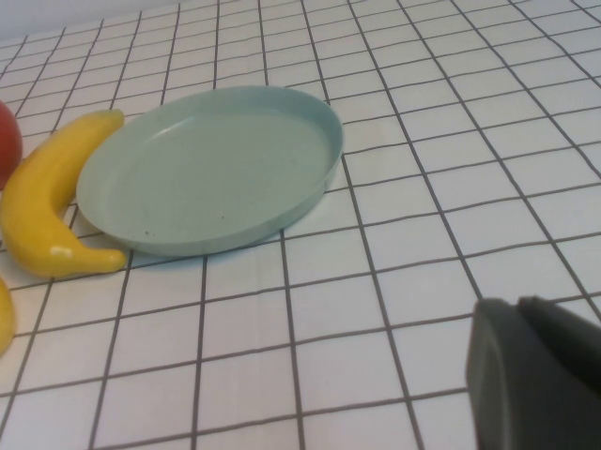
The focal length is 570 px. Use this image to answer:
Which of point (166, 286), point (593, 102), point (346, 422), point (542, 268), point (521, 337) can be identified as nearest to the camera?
point (521, 337)

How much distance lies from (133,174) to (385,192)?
0.626 ft

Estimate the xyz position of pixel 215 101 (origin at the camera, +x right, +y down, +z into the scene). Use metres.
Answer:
(-0.070, -0.114, 0.480)

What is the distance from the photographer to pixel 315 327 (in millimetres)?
296

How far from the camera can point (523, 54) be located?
0.486 meters

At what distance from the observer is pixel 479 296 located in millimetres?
296

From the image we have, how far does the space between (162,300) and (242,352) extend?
66 millimetres

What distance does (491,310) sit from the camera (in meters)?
0.110

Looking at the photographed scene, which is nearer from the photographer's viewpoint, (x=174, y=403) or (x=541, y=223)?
(x=174, y=403)

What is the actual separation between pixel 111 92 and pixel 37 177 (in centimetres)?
19.8

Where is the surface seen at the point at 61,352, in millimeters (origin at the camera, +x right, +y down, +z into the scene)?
(-129, 63, 313)

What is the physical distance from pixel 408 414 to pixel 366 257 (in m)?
0.104

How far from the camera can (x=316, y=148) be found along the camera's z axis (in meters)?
0.417

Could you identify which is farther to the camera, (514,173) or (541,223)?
(514,173)

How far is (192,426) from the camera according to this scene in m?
0.265

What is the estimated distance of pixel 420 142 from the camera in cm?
41.1

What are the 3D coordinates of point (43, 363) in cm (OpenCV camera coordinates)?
(-13.7, 6.8, 30.9)

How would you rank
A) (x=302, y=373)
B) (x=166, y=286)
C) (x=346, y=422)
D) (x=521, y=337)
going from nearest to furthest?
(x=521, y=337), (x=346, y=422), (x=302, y=373), (x=166, y=286)

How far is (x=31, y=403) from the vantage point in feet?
0.951

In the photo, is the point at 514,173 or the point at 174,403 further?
the point at 514,173

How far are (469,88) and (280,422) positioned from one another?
0.319 metres

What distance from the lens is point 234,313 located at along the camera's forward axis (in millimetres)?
313

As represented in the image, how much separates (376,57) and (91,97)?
276 millimetres
